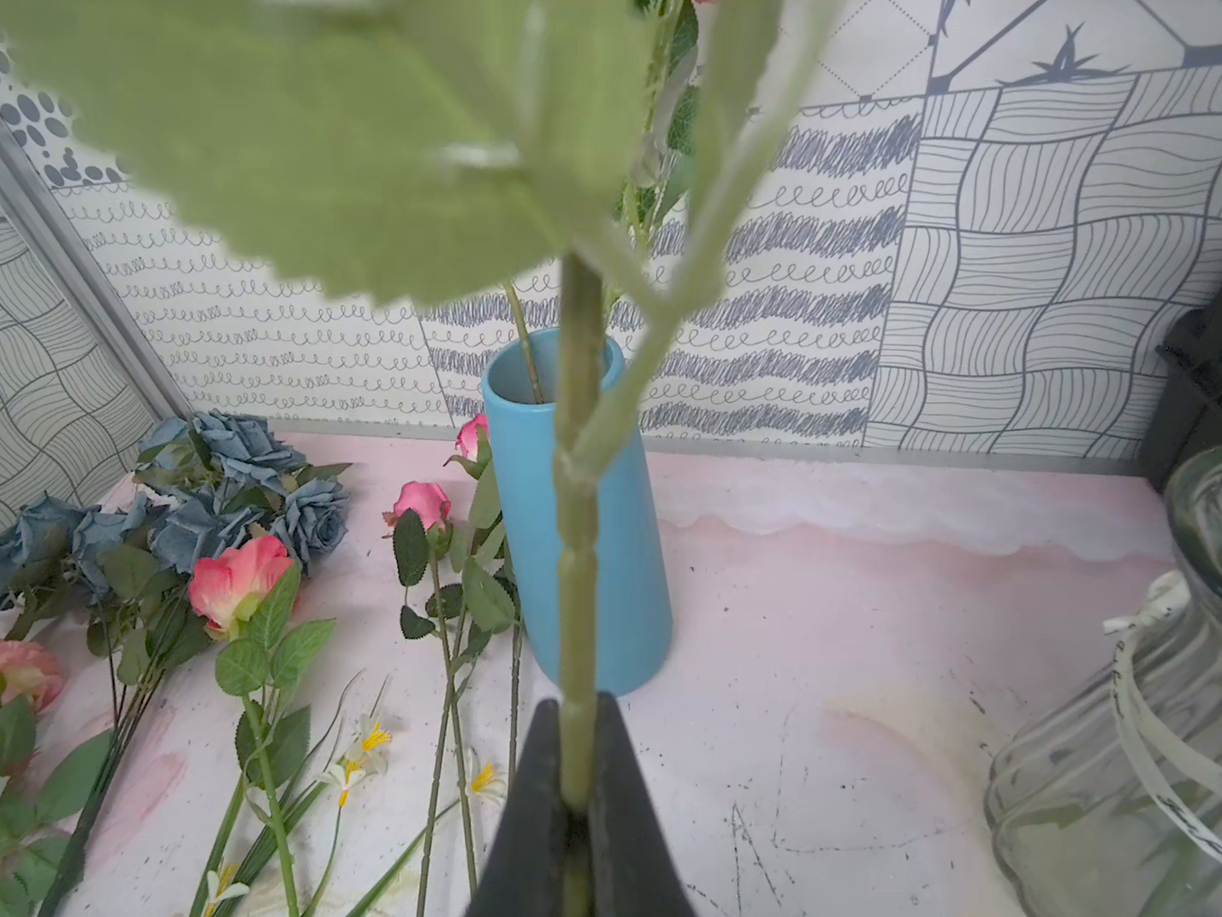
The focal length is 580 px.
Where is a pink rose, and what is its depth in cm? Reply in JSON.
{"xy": [234, 578], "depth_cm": 42.2}
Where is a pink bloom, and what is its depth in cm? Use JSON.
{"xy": [18, 660], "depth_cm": 41.5}
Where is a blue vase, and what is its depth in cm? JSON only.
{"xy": [634, 599], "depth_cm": 32.8}
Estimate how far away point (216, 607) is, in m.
0.42
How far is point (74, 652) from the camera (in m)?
0.47
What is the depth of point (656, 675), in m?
0.38
